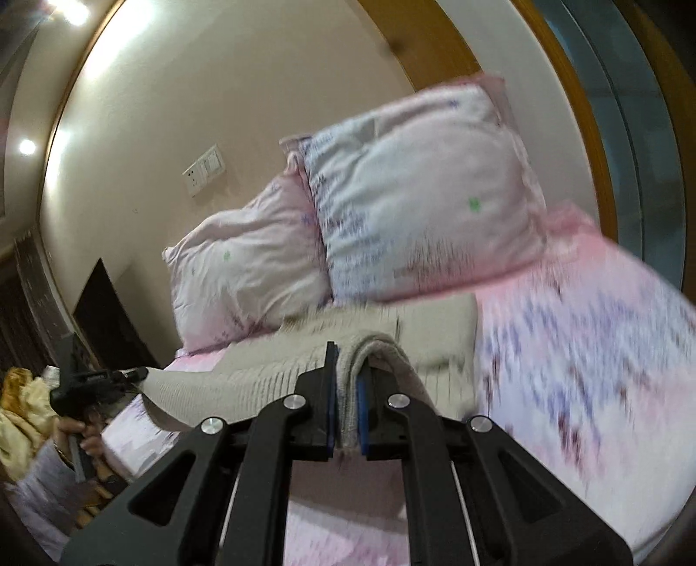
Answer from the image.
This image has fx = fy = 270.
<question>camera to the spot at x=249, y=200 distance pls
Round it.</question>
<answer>In camera coordinates, the spot at x=249, y=200 has a depth of 65 centimeters.</answer>
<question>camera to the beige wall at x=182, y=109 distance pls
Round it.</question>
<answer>In camera coordinates, the beige wall at x=182, y=109 has a depth of 58 centimeters.</answer>
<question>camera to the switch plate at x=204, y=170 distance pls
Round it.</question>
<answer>In camera coordinates, the switch plate at x=204, y=170 has a depth of 64 centimeters.</answer>
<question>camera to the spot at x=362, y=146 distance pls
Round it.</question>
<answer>In camera coordinates, the spot at x=362, y=146 has a depth of 45 centimeters.</answer>
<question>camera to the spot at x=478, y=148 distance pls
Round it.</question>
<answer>In camera coordinates, the spot at x=478, y=148 has a depth of 36 centimeters.</answer>
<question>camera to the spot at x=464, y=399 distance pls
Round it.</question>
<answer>In camera coordinates, the spot at x=464, y=399 has a depth of 21 centimeters.</answer>
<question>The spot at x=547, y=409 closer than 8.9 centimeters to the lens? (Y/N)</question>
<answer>N</answer>
